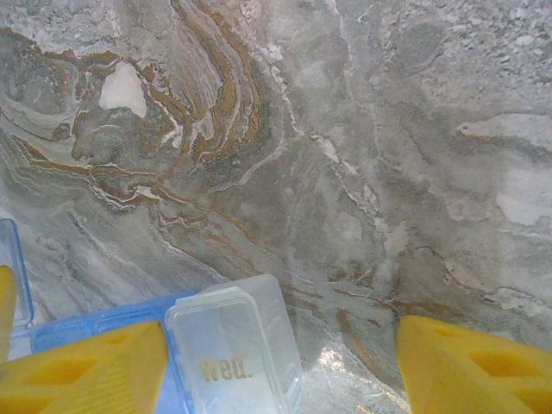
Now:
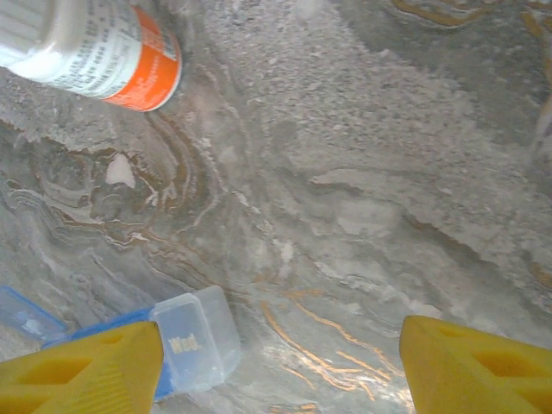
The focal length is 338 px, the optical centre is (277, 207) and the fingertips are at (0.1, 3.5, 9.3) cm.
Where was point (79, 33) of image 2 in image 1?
out of view
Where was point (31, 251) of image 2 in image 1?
out of view
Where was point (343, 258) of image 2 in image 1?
[496, 260]
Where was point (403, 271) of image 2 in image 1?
out of view
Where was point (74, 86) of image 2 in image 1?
out of view
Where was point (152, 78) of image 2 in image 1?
out of view
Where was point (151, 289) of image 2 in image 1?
[160, 272]
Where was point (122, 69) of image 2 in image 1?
out of view
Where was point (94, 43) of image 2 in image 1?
out of view
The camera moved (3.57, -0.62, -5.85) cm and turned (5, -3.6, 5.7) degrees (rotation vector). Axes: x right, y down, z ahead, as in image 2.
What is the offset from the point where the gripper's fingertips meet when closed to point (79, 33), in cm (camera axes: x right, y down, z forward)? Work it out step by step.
Match in image 1: out of view, so can't triangulate
Estimated depth ≈ 11.5 cm
Right of the camera = (x - centre x) * depth / focal length = (79 - 277) * 11.5 / 338 = -6.7 cm
Down from the camera = (y - centre y) * depth / focal length = (33 - 207) * 11.5 / 338 = -5.9 cm
From the fingertips = (right, down, depth) - fingertips = (-6.7, -5.9, 11.5) - (0.1, 3.5, 9.3) = (-6.8, -9.4, 2.2) cm
Between the fingers? no
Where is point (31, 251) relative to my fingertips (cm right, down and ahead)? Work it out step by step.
Match in image 1: out of view, so can't triangulate
Estimated depth ≈ 21.6 cm
Right of the camera ≈ -15.9 cm
Down from the camera ≈ 2.9 cm
From the fingertips = (right, down, depth) - fingertips = (-15.9, 2.9, 21.6) - (0.1, 3.5, 9.3) = (-16.0, -0.6, 12.3) cm
Between the fingers? no
